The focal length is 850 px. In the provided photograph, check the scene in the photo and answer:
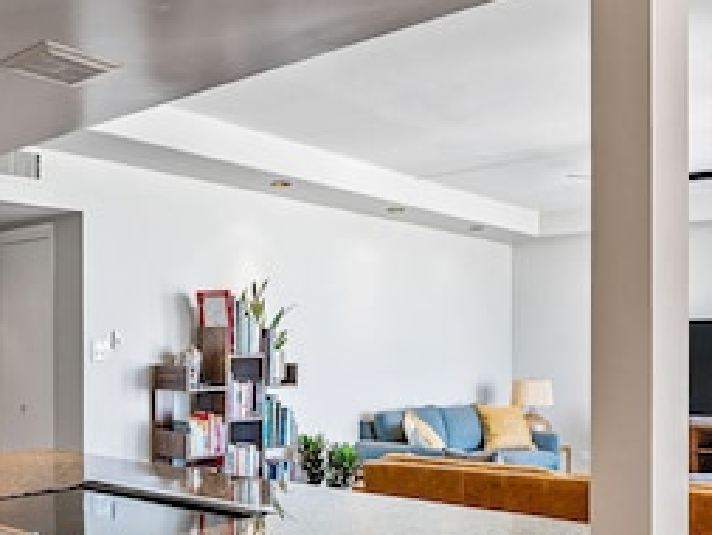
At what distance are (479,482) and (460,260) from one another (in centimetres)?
467

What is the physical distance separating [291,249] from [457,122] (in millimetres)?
1692

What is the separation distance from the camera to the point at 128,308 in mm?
5046

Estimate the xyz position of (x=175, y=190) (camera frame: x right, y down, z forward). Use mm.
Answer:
(-1163, -486, 5425)

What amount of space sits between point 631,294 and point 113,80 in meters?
1.64

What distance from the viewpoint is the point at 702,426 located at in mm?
7530

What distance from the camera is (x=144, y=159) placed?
16.3 feet

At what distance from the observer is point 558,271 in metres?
8.87

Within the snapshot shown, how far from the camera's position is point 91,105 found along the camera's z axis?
2738 mm

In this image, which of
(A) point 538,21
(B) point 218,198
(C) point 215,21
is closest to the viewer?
(C) point 215,21

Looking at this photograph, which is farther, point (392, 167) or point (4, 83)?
point (392, 167)

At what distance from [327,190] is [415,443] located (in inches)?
78.4

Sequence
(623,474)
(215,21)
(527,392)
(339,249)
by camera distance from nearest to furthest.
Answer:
(623,474) < (215,21) < (339,249) < (527,392)

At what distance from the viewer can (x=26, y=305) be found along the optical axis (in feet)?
17.1

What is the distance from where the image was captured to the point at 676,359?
1610 millimetres

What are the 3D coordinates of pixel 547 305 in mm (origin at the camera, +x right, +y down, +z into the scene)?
(1905, 414, 8927)

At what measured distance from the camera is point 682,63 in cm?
169

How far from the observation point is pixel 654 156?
5.06ft

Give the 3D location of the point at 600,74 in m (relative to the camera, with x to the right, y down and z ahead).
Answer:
(0.43, -0.34, 1.61)

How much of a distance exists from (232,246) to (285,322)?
2.39 ft

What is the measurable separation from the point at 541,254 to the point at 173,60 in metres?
7.07

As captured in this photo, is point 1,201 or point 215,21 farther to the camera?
point 1,201

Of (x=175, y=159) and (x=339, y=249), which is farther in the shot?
(x=339, y=249)
